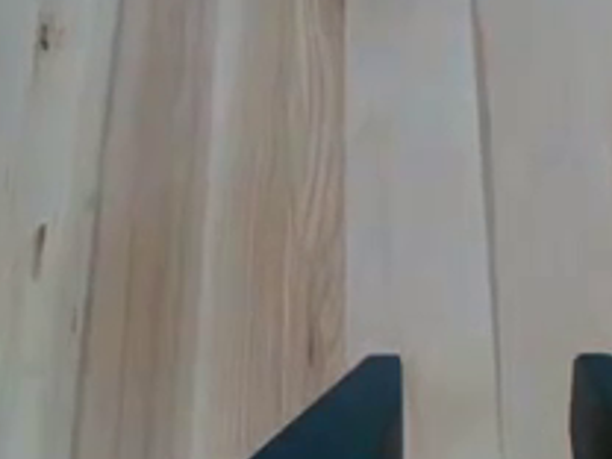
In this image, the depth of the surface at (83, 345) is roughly 28.8 cm.
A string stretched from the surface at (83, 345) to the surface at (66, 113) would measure 8.1 cm.
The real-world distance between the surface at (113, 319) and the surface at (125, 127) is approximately 6.6 cm.
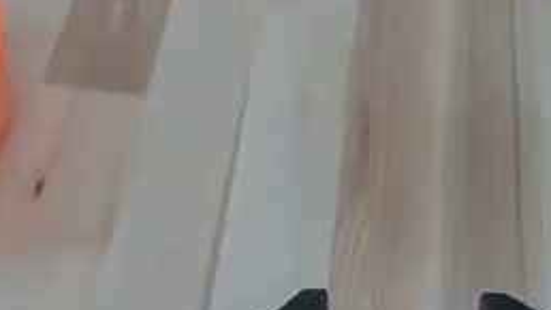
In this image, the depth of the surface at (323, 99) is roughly 31.0 cm.
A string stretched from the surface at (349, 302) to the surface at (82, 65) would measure 16.0 cm.
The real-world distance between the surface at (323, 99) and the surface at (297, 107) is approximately 1.2 cm.
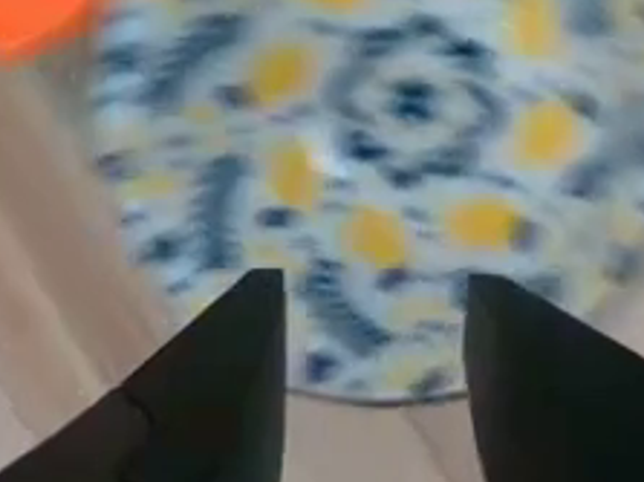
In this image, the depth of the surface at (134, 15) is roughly 19.3 cm.
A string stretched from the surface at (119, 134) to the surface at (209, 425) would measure 13.9 cm.
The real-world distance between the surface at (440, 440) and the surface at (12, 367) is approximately 19.8 cm.
